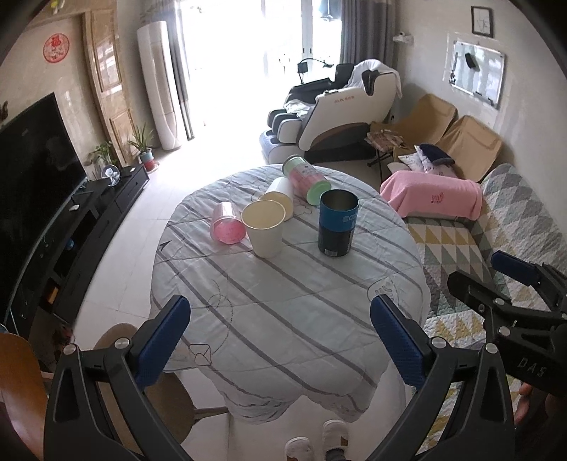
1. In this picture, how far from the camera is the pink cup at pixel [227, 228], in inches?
15.9 in
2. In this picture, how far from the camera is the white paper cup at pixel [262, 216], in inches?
14.6 in
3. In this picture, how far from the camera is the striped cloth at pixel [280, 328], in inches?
12.2 in
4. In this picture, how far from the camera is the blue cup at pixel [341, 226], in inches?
13.5 in
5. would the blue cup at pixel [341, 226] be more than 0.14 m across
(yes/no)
no
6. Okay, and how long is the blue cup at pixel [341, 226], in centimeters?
12.1 cm
